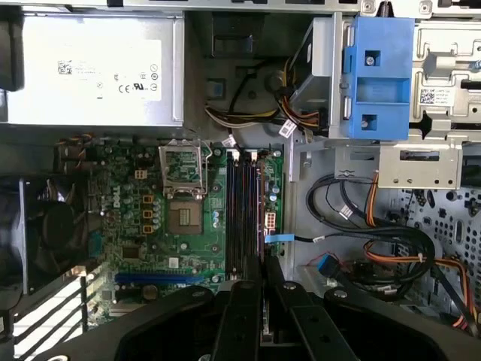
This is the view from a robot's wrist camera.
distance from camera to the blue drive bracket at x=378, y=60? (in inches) 8 inches
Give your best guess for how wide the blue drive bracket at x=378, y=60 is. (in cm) 4 centimeters
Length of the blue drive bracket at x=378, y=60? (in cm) 8 centimeters
